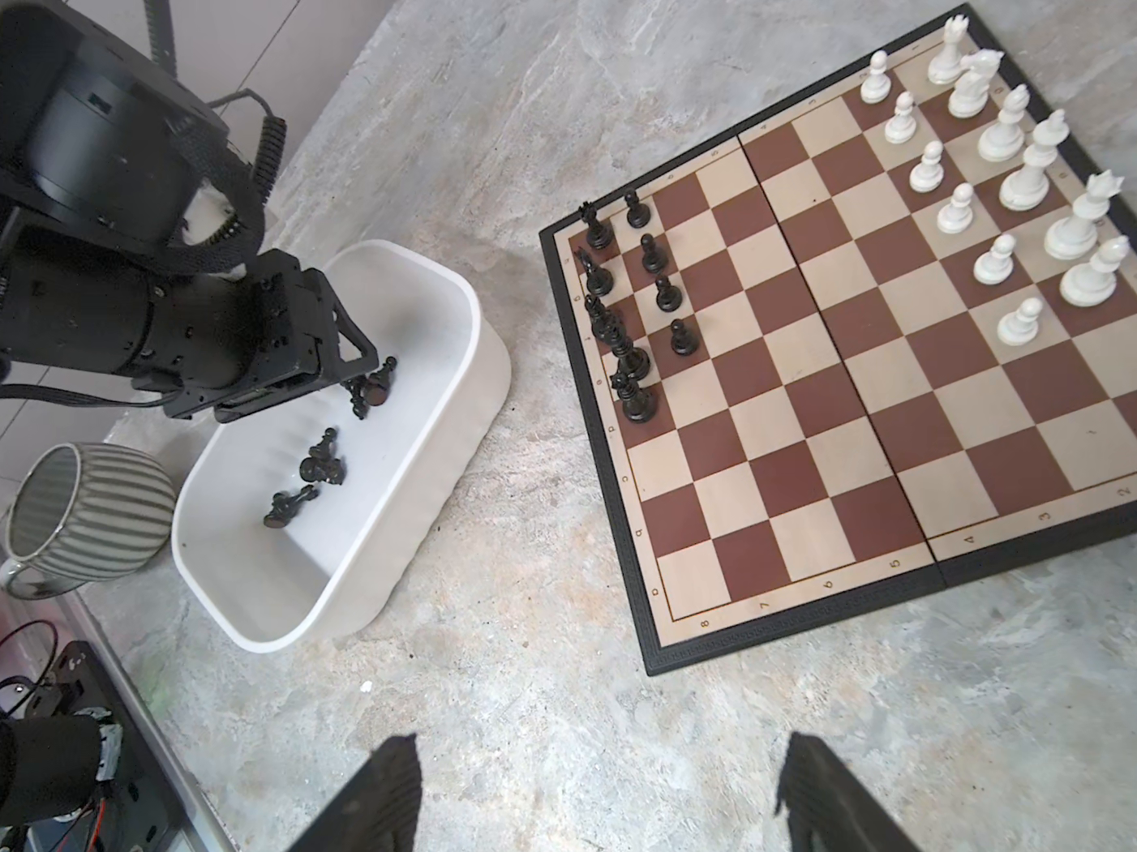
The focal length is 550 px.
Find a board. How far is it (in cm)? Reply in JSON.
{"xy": [866, 457], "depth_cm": 27.4}
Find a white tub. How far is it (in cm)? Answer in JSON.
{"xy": [304, 579], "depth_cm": 39.9}
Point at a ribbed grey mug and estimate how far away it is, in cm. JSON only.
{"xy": [93, 505], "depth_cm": 40.7}
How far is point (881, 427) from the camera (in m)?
0.275
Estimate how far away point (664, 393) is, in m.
0.324
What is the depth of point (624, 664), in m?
0.304
